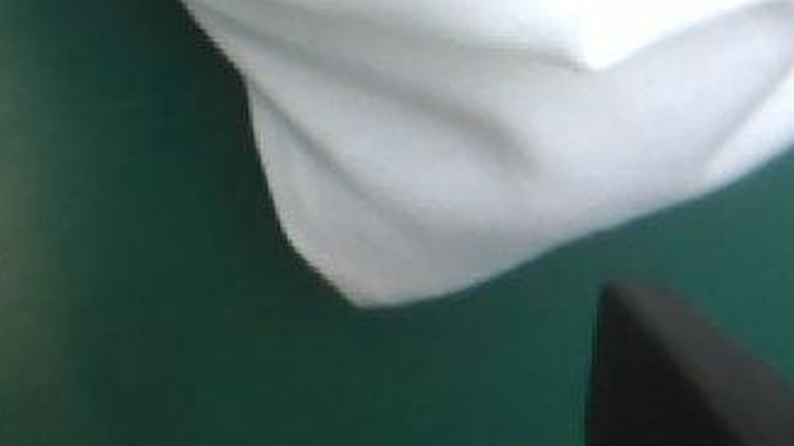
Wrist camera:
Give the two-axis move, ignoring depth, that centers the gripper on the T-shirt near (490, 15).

Shift 0.019 m right and 0.033 m up.

